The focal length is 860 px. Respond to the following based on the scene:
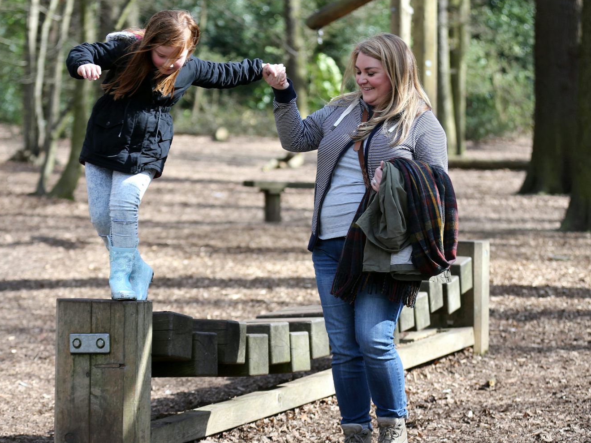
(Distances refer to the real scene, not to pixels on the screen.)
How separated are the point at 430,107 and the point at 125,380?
1645 mm

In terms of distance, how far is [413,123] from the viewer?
3.40 meters

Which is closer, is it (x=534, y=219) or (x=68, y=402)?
(x=68, y=402)

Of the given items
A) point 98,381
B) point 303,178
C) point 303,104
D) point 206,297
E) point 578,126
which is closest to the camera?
point 98,381

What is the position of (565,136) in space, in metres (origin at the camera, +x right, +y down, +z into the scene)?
(4.15, -1.31, 13.01)

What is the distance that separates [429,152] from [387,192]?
1.02ft

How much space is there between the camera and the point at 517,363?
5269mm

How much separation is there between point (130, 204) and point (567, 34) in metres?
11.0

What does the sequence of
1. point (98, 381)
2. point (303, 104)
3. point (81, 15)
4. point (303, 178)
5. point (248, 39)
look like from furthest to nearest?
point (248, 39) > point (303, 104) > point (303, 178) > point (81, 15) > point (98, 381)

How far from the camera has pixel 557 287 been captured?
7141 millimetres

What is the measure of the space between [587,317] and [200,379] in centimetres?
286

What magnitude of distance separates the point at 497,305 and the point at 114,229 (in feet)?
13.0

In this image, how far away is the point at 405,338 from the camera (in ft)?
17.4

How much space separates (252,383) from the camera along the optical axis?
518 centimetres

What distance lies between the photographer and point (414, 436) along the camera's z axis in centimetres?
406

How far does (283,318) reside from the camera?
455 centimetres

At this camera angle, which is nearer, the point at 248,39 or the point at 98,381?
the point at 98,381

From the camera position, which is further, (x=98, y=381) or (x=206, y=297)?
(x=206, y=297)

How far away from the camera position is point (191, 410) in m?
4.01

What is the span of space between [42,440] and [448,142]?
17.1m

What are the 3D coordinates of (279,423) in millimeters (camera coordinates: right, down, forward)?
(-82, 1038, 4383)

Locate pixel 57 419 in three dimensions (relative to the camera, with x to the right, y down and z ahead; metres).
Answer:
(-0.96, 0.80, 3.50)

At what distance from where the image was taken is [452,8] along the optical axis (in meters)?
22.1
